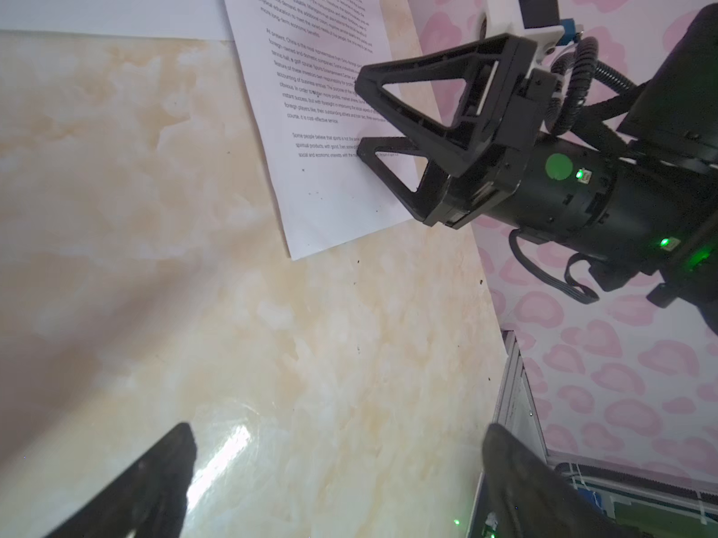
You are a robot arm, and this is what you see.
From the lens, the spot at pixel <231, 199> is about 6.4 inches away.
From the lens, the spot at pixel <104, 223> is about 4.5 inches away.
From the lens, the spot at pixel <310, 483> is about 7.2 inches away.
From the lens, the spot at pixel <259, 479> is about 6.2 inches away.
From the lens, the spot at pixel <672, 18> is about 13.6 inches away.
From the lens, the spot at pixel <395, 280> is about 11.2 inches away.
